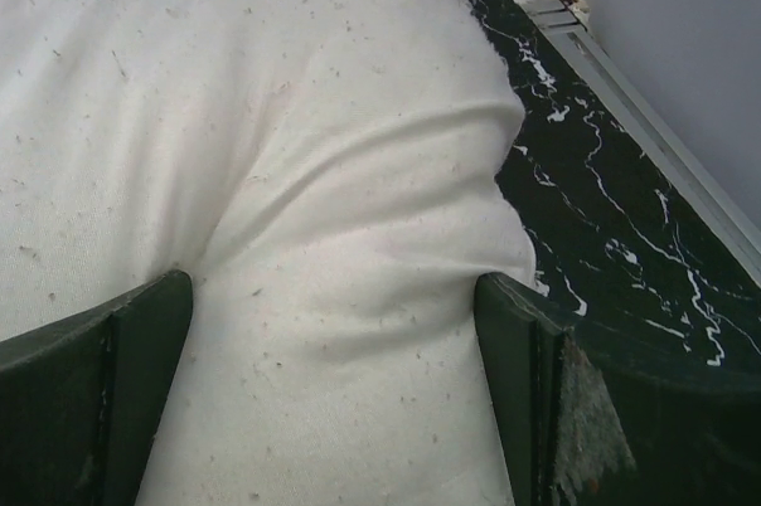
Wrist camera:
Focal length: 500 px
[request] Is the gripper's aim off the pillow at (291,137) by no more than 1 cm?
A: No
B: Yes
[reply] A
[request] What is the forward (approach-axis) distance from the jaw tips to the pillow?
A: 3.4 cm
B: 6.1 cm
[reply] A
